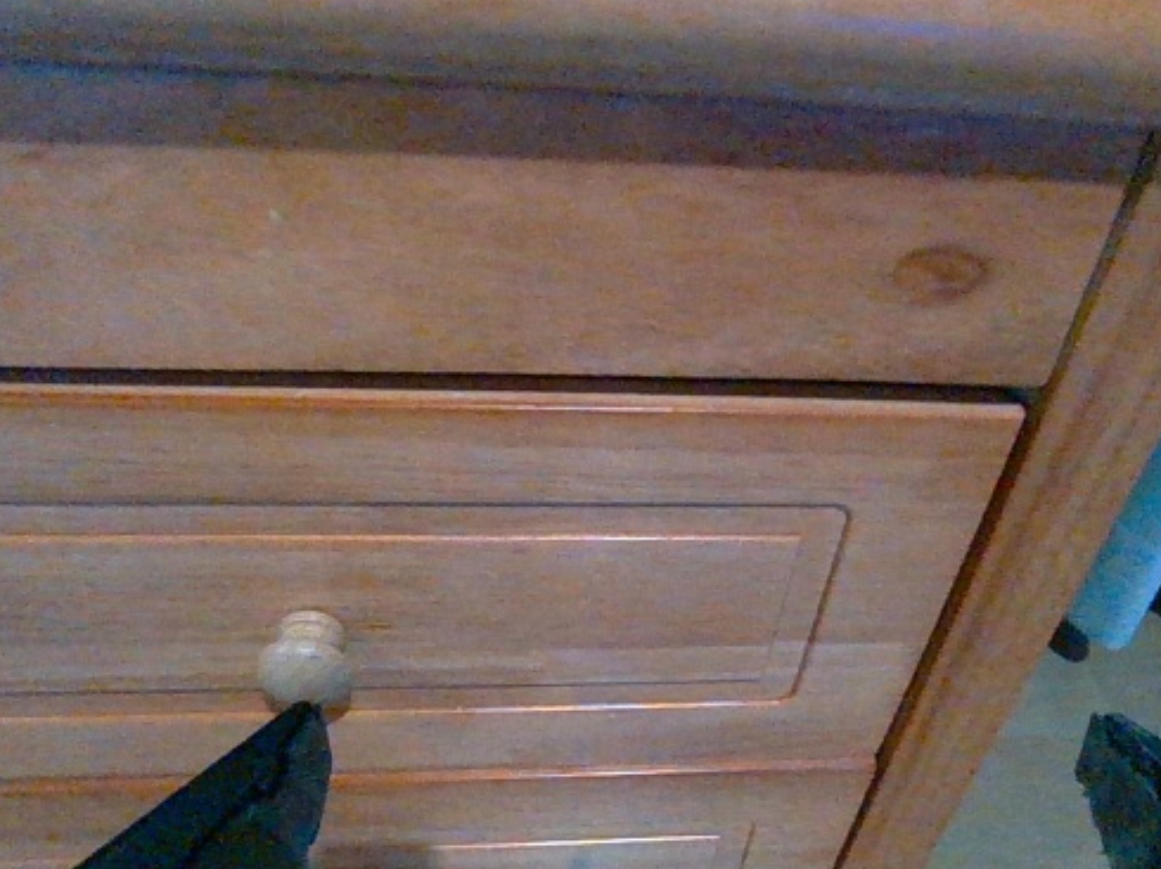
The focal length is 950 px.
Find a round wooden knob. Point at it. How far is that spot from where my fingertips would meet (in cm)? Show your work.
Where the fingertips would meet: at (700, 745), depth ≈ 10.2 cm
Round wooden knob: at (304, 657), depth ≈ 25.3 cm
Forward = object depth − fingertip depth = 25.3 − 10.2 = 15.1 cm
Right of the fingertips ≈ -9.3 cm
Down from the fingertips ≈ 0.8 cm
Total distance = √(forward² + right² + down²) = √(15.1² + (-9.3)² + 0.8²) = 17.8 cm
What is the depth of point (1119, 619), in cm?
73.7
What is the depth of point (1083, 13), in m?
0.171
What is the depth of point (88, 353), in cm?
20.4
